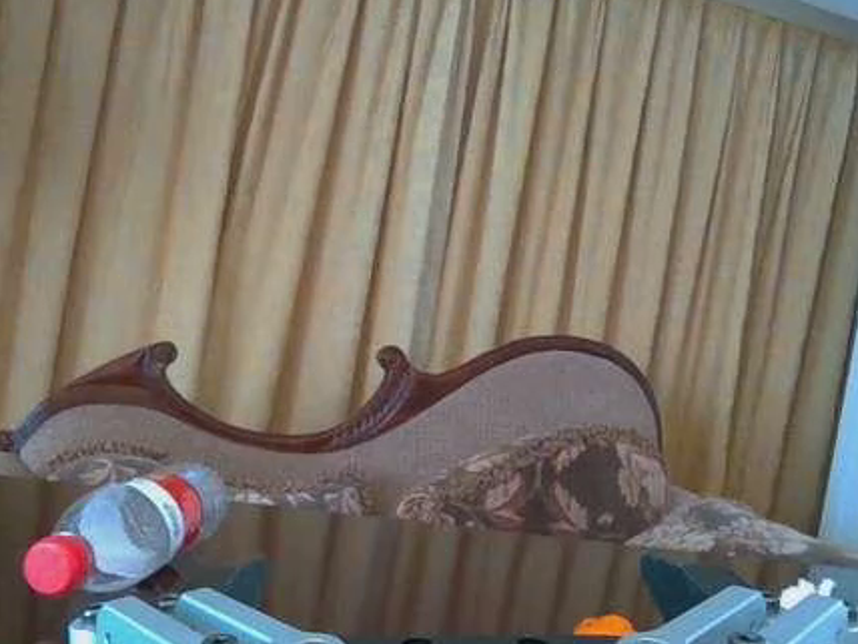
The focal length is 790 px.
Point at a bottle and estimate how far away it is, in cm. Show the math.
Location: (125, 530)
Endpoints: (98, 487), (150, 573)
Apparent size = √((150 − 98)² + (573 − 487)²) = 100 px
Actual size ≈ 6.7 cm
Distance from the camera = focal length × actual size / apparent size = 790 × 6.7 / 100 = 52.9 cm
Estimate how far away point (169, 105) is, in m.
2.33
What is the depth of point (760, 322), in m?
2.95
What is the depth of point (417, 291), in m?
2.51
